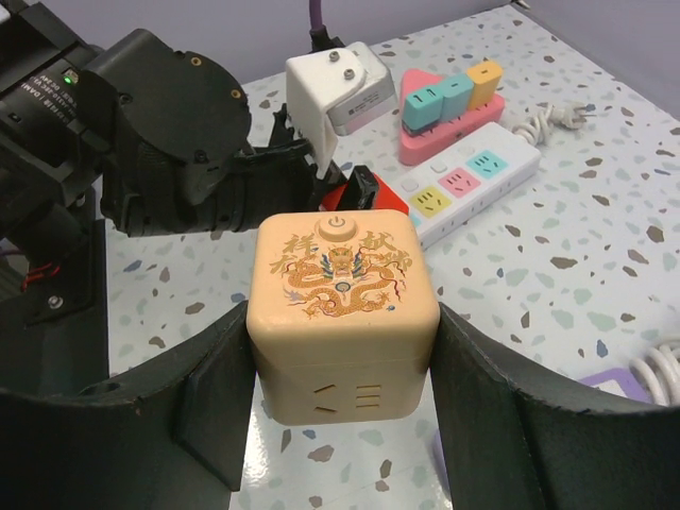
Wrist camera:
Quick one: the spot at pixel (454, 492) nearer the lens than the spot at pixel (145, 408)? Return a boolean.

false

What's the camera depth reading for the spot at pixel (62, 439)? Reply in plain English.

Measured from the camera, the spot at pixel (62, 439) is 50 mm away.

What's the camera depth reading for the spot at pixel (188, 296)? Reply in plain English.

From the lens, the spot at pixel (188, 296) is about 435 mm away.

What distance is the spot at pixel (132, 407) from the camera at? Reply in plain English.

The distance from the camera to the spot at pixel (132, 407) is 61 mm.

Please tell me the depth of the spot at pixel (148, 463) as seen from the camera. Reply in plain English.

The spot at pixel (148, 463) sits 66 mm from the camera.

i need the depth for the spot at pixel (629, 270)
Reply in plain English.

From the viewpoint of this photo, the spot at pixel (629, 270) is 398 mm away.

